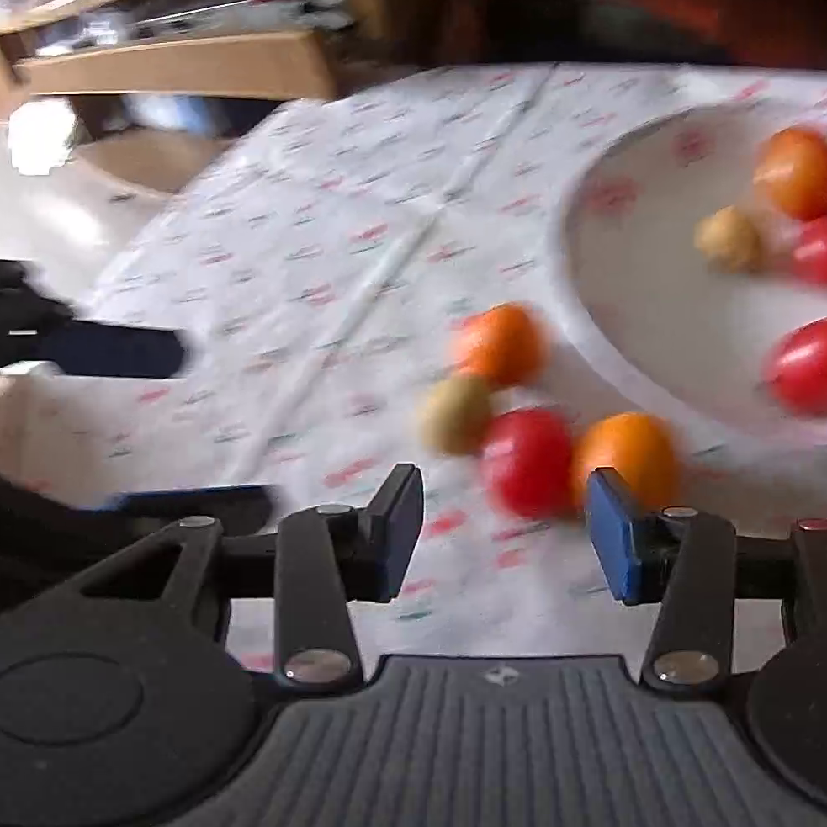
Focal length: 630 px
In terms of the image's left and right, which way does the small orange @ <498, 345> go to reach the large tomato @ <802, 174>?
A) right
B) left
A
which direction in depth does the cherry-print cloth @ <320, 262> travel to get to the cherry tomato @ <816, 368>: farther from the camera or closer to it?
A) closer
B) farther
A
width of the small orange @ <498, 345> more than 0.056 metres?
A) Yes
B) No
B
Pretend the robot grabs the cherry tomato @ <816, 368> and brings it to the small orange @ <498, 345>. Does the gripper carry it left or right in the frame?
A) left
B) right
A
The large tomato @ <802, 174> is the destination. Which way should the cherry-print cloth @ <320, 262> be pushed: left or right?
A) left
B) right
B
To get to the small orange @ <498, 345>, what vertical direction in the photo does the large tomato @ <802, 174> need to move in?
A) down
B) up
A
